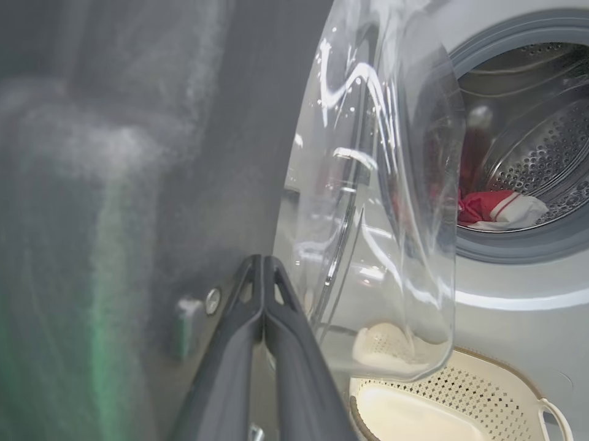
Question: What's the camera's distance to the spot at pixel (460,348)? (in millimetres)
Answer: Approximately 518 mm.

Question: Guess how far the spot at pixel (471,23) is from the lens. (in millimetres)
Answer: Approximately 352 mm.

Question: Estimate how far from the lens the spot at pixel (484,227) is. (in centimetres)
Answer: Approximately 49.5 cm.

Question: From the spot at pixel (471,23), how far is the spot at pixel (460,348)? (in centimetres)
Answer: Approximately 47.8 cm.

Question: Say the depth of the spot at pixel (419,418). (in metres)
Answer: Approximately 0.529 m.

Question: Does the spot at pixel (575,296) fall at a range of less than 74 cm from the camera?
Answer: Yes.

